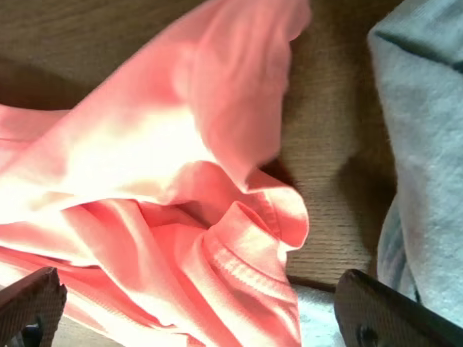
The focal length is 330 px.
Input: How far are the gripper fingertips from the grey-blue garment located at (445,42)?
Output: 93 mm
Input: From the camera, how far is the pink fabric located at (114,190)?
Output: 155 mm
Input: Verify: TCP axis passes within 30 mm of the pink fabric.
Output: no
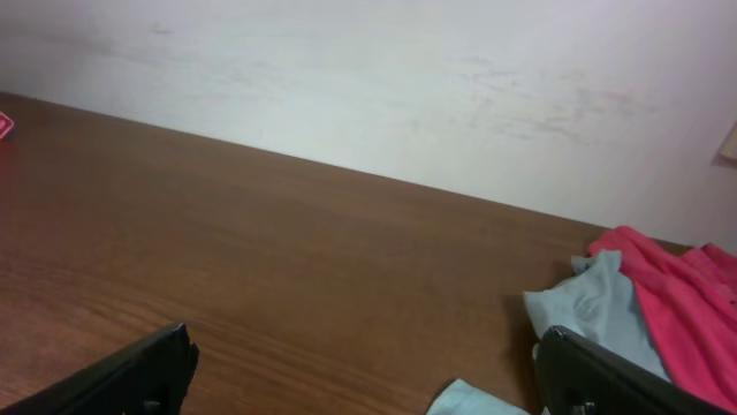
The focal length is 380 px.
Input: How far are the gripper fingertips from the grey-blue garment located at (590,304)?
Output: 344 mm
Input: From the camera, how far is the pink fabric located at (684,286)?
Output: 378 mm
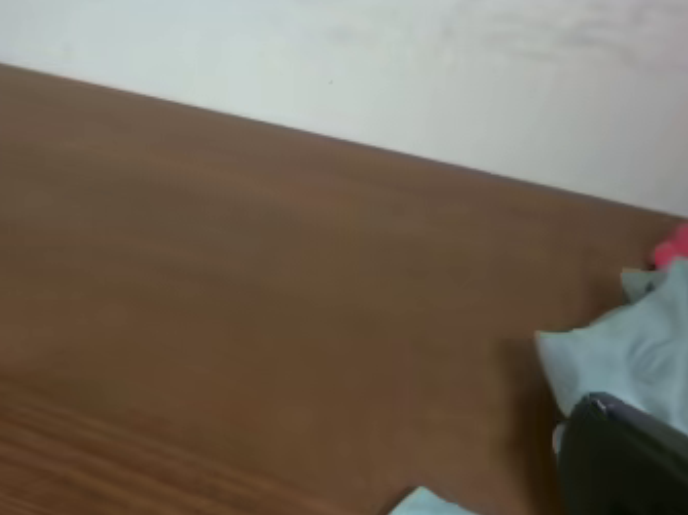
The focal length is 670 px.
Input: How far are the gripper fingertips from the grey-blue garment located at (656,355)?
Output: 344 mm
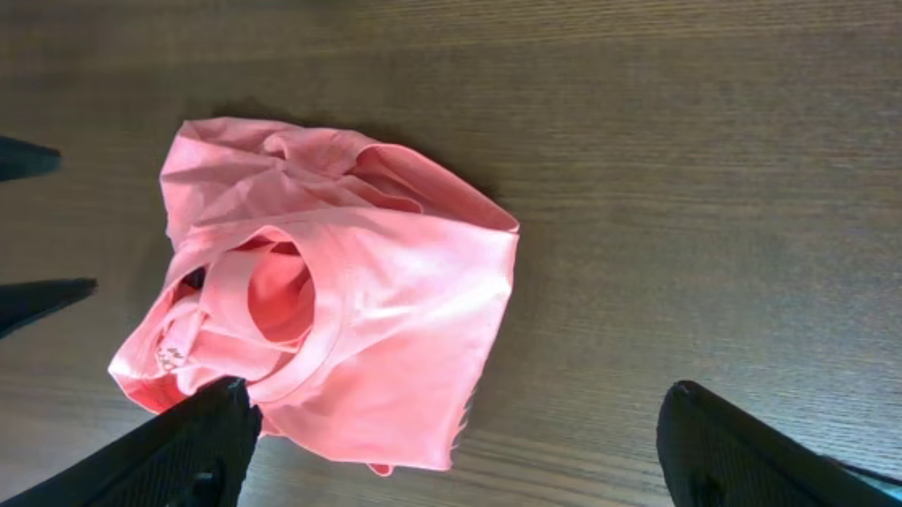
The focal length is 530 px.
Input: How far are the gripper fingertips from the pink fabric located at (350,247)?
Output: 165 mm
